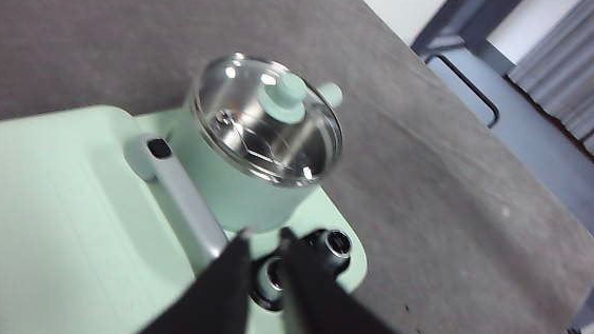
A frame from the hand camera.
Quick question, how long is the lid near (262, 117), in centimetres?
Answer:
about 15.5 centimetres
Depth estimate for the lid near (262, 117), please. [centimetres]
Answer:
about 44.2 centimetres
